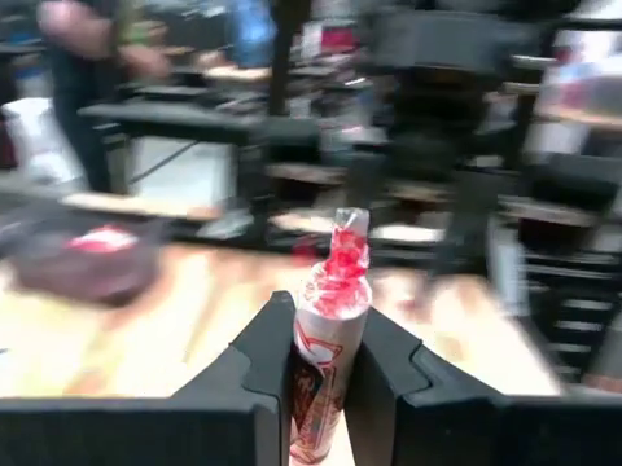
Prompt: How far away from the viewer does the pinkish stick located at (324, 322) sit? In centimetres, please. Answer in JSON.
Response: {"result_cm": 7.4}

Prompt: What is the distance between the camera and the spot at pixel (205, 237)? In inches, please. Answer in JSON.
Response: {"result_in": 26.5}

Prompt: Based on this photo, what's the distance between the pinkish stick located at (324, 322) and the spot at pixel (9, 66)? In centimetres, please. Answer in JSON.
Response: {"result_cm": 447.3}

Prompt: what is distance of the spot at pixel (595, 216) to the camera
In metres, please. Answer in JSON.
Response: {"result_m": 0.219}

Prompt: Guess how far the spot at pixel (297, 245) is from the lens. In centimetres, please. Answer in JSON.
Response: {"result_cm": 68.4}

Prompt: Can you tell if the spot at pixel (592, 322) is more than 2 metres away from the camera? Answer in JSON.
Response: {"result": false}

